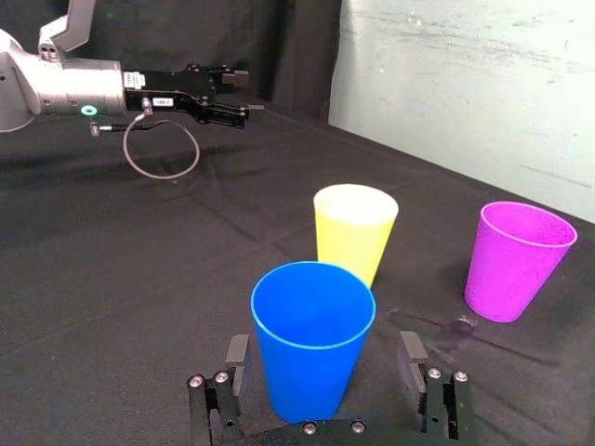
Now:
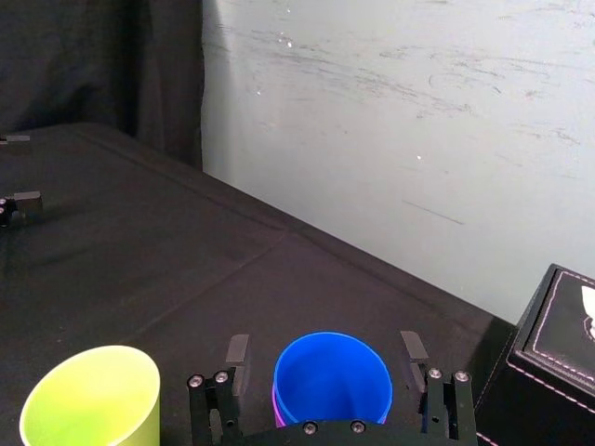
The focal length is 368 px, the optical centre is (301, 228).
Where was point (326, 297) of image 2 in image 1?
[471, 213]
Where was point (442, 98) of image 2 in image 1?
[579, 61]
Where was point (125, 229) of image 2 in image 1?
[292, 159]
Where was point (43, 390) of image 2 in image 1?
[318, 198]
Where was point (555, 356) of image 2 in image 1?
out of view
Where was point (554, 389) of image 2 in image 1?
out of view
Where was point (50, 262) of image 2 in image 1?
[245, 174]
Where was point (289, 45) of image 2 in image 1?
[418, 23]
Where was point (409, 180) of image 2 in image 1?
[532, 145]
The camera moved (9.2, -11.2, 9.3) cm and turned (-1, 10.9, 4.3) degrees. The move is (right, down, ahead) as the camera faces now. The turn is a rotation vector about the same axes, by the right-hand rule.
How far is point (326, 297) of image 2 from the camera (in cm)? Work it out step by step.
Same point in image 1: (471, 213)
Lens distortion: small
Without the rotation = (471, 213) rotated by (1, -10.9, -4.3) degrees = (391, 198)
Disparity in y = 198 − 297 = -99 px
Pixels from centre = 198 − 228 = -30 px
Depth = (focal length × move down − pixels from centre × move ahead) / disparity = (368 × (-11.2) − (-30) × 9.3) / (-99) = (-4121.6 − (-279)) / (-99) = -3842.6 / (-99) = 38.8 cm
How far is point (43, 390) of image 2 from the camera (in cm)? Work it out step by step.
Same point in image 1: (318, 198)
Lens distortion: small
Without the rotation = (318, 198) rotated by (1, -10.9, -4.3) degrees = (245, 193)
Disparity in x = 245 − 43 = 202 px
Pixels from centre = 245 − 301 = -56 px
Depth = (focal length × move right − pixels from centre × move ahead) / disparity = (368 × 9.2 − (-56) × 9.3) / 202 = (3385.6 − (-520.8)) / 202 = 3906.4 / 202 = 19.3 cm
